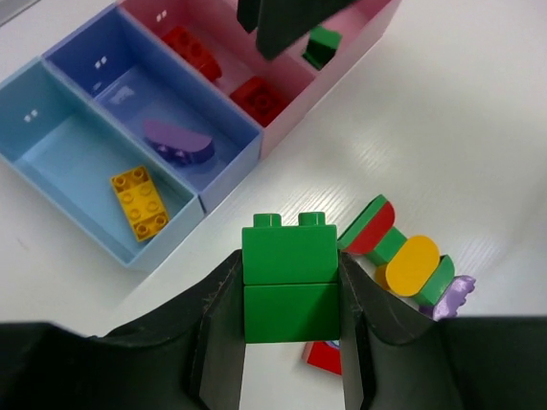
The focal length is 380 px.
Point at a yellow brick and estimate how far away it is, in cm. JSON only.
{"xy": [139, 198], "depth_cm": 32.7}
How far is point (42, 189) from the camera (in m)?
0.282
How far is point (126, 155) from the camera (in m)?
0.349
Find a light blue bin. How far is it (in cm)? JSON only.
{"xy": [58, 141], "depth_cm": 34.5}
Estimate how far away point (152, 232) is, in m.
0.325
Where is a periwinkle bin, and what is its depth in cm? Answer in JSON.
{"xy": [111, 57], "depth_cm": 34.3}
